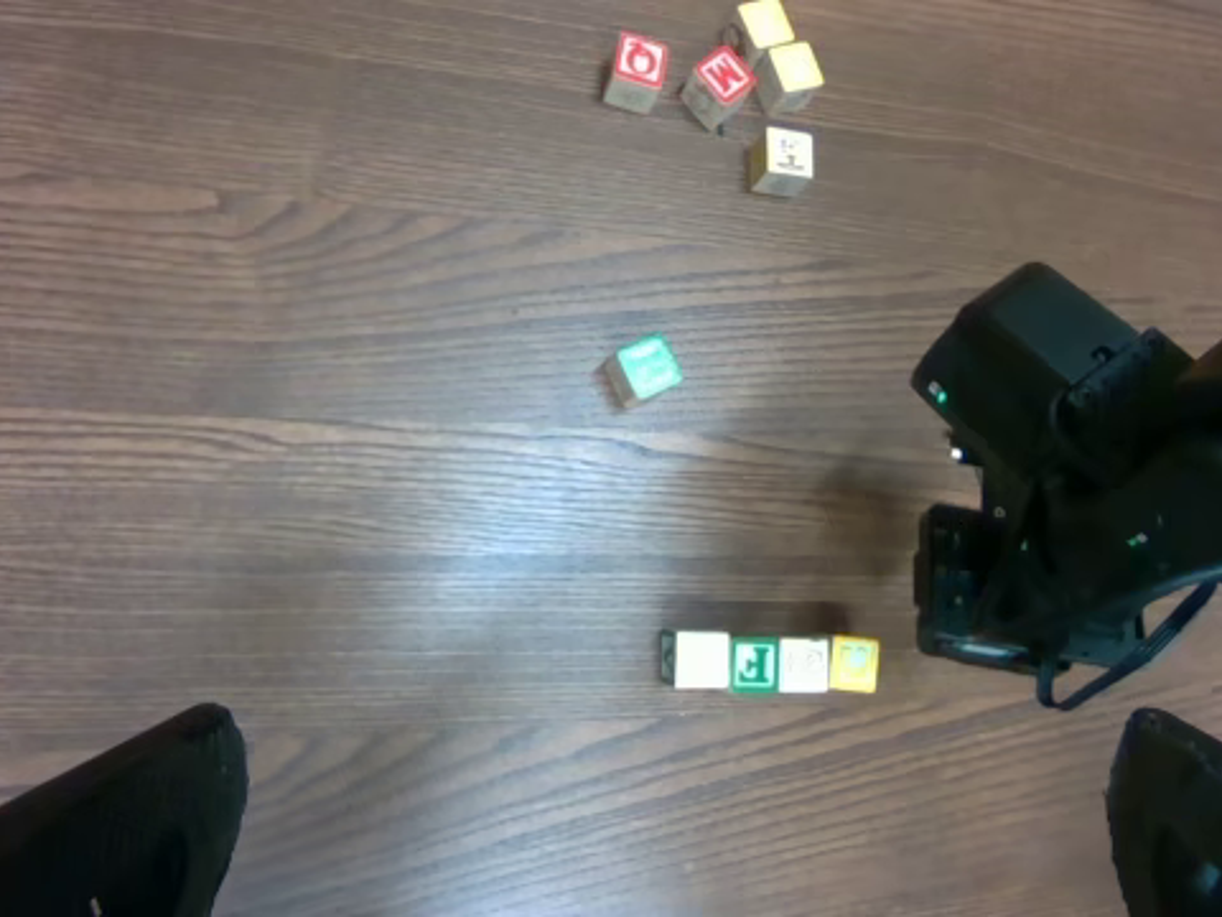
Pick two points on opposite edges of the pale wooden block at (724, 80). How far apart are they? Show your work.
True span ≈ 4.2 cm
Edge pixels: (693, 112), (744, 61)
Span in the image = sqrt((744 - 693)^2 + (112 - 61)^2) = 72 px
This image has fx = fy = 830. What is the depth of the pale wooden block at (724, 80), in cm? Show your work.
Depth = focal length * true span / span in the image = 830 * 4.2 / 72 = 48.4 cm
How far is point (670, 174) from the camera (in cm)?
51.5
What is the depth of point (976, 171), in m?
0.587
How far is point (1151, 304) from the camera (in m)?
0.619
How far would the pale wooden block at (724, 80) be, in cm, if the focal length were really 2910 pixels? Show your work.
Depth = focal length * true span / span in the image = 2910 * 4.2 / 72 = 169.8 cm
